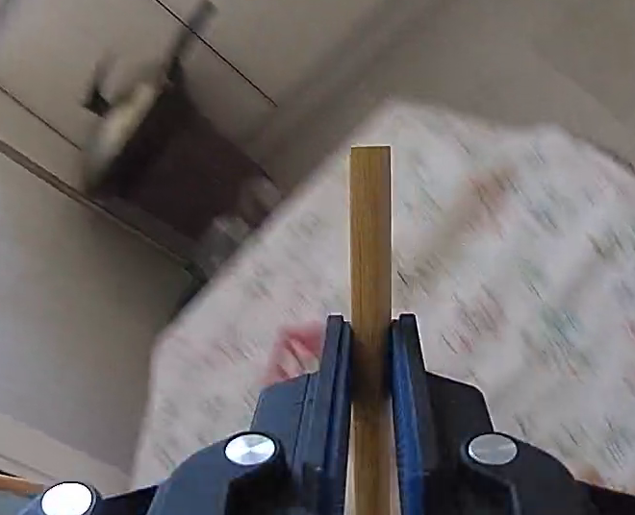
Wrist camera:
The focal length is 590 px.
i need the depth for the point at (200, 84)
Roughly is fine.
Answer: 1276 mm
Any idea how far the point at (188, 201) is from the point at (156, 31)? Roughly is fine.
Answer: 385 mm
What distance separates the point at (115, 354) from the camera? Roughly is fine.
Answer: 1020 mm
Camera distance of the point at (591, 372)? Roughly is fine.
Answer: 333 mm
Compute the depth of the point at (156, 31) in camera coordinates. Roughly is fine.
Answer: 1178 mm
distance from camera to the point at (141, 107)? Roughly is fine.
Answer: 1015 mm
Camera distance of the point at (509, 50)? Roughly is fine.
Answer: 997 mm
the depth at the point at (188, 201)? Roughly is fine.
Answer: 1147 mm
